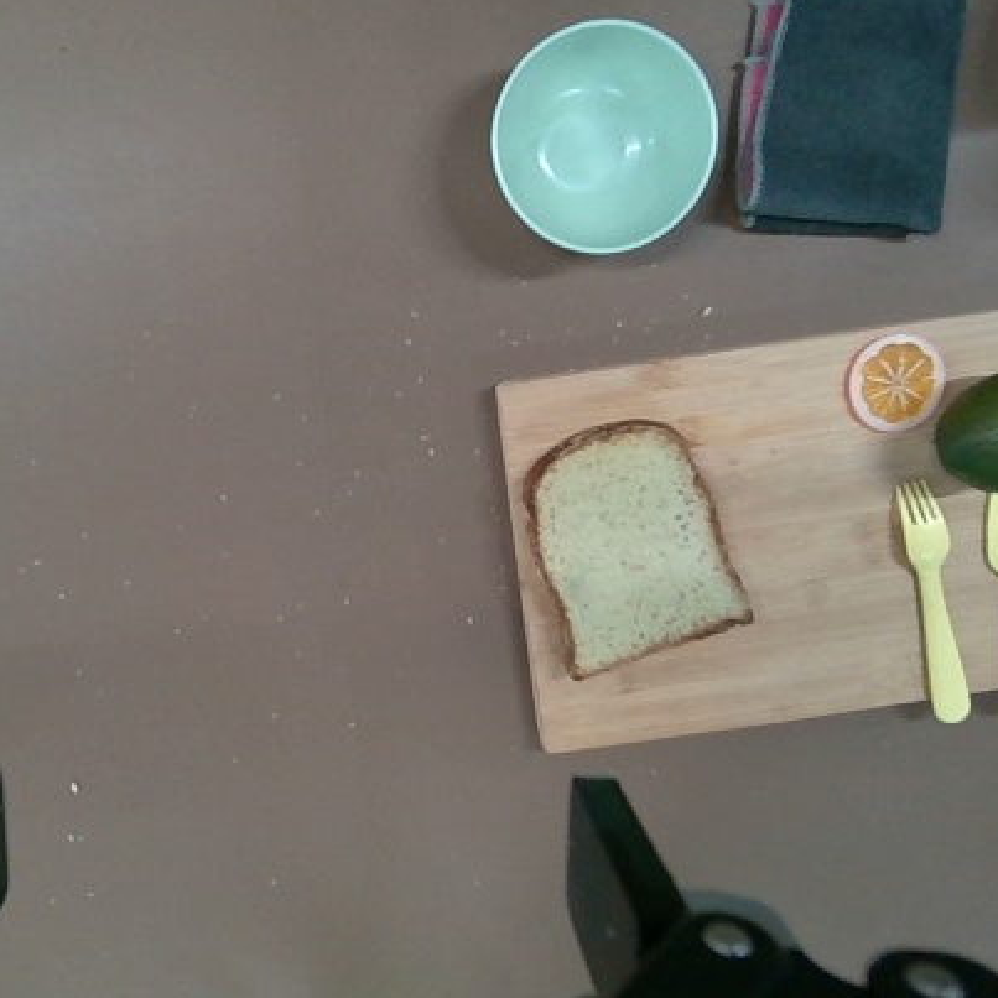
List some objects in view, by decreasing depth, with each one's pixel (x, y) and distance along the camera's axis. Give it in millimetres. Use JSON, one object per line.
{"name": "bread slice", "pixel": [625, 533], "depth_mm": 582}
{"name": "yellow fork", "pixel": [927, 538], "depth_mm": 569}
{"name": "orange slice", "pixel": [895, 382], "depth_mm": 560}
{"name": "mint green bowl", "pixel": [603, 137], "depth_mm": 542}

